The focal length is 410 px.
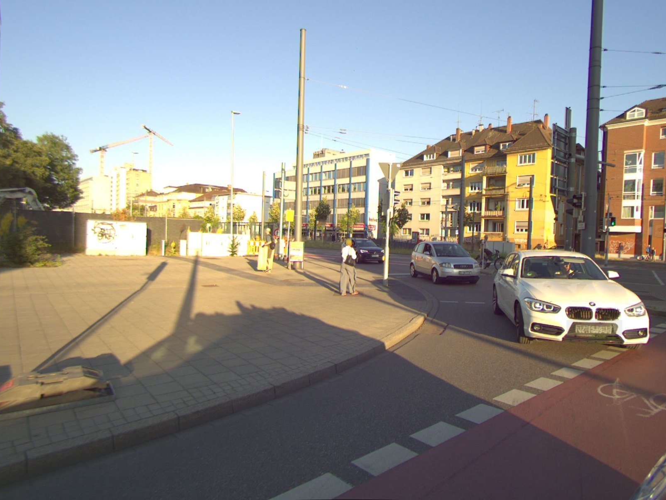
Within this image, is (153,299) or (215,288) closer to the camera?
(153,299)

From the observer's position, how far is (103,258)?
19.9 meters

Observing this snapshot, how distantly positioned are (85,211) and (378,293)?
1956 cm

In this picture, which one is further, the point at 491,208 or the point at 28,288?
the point at 491,208

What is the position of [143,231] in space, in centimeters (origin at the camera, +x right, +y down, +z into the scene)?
(-1060, -101, 2369)

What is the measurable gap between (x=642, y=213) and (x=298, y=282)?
54113 millimetres

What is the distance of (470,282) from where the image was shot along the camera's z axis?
15062 mm

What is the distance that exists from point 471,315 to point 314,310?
3.35 meters

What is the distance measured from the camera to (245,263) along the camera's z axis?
20.5 metres

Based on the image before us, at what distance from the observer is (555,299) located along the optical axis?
5.91m

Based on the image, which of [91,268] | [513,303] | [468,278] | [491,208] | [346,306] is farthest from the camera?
[491,208]

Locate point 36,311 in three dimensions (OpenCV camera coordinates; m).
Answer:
(-5.43, 1.09, 7.84)

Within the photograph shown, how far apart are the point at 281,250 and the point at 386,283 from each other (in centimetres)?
1207

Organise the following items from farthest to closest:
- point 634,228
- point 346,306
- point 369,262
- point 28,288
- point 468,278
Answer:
point 634,228
point 369,262
point 468,278
point 28,288
point 346,306

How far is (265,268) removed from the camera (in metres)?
16.9

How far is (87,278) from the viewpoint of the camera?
1336cm

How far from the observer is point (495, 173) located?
64277mm

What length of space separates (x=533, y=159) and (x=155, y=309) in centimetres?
6238

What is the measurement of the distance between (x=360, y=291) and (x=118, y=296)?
644cm

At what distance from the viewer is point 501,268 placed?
8.88 meters

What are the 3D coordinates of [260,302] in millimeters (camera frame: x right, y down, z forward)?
(-1634, 1157, 9517)

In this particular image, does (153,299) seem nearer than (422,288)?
Yes

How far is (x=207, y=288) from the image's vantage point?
12.3 metres
